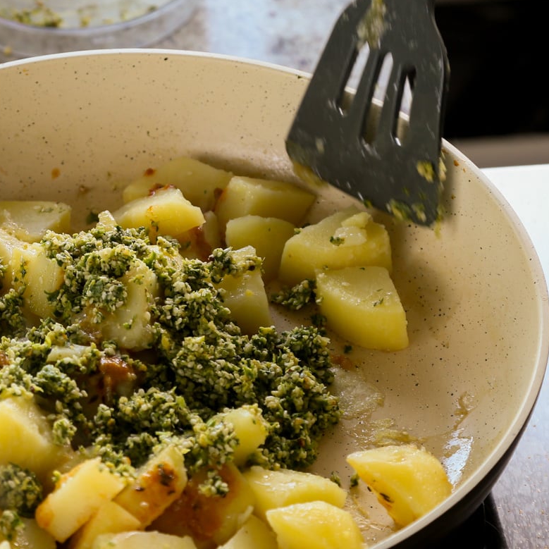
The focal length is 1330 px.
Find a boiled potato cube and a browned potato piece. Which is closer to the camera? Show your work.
Boiled potato cube: pixel (335, 247), depth ≈ 52.4 cm
Browned potato piece: pixel (402, 480), depth ≈ 45.1 cm
Comparison: 45.1 < 52.4
Closer: browned potato piece
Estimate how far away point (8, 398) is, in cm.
44.8
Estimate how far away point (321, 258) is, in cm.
52.6
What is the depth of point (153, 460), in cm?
43.9
